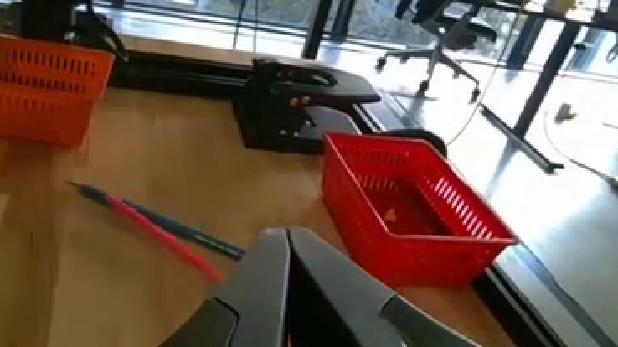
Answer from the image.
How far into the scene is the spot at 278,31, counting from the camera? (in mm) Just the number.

3563

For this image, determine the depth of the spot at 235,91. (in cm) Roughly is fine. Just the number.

64

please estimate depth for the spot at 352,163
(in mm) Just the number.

512

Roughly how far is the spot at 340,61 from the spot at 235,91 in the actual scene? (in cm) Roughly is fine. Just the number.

289

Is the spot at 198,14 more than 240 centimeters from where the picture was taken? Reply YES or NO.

YES

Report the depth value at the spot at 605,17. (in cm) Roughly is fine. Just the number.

263

